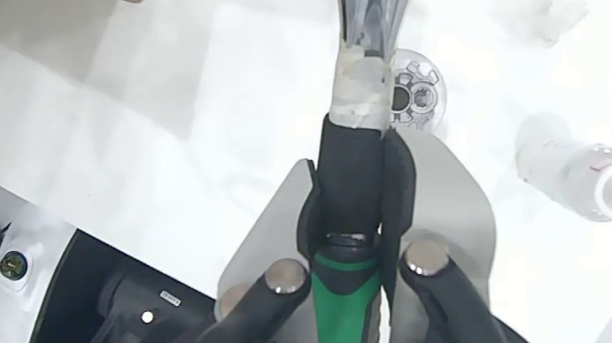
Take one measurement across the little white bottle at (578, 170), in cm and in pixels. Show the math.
Physical size ≈ 3.7 cm
Edge pixels: (561, 204), (593, 143)
Size in pixels = √((593 - 561)² + (204 - 143)²) = 69 px
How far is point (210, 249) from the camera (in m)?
0.349
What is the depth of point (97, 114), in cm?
34.4
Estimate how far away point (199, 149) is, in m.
0.339
